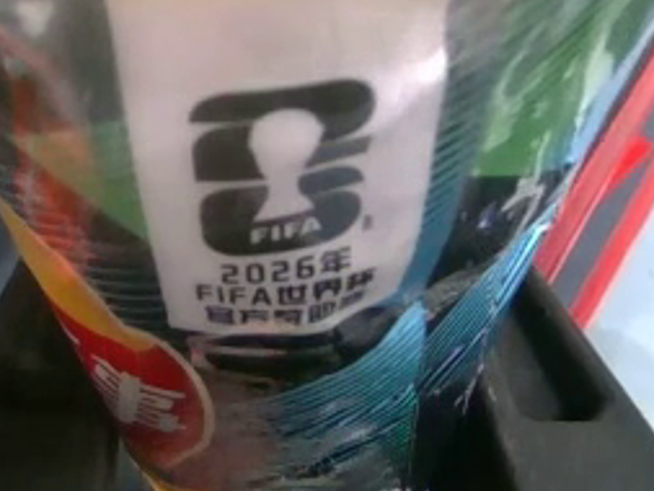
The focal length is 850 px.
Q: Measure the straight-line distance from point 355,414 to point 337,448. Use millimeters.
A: 5
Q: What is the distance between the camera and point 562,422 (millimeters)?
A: 75
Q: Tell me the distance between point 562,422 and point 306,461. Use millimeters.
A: 21
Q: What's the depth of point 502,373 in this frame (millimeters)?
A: 81
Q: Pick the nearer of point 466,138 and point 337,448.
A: point 466,138
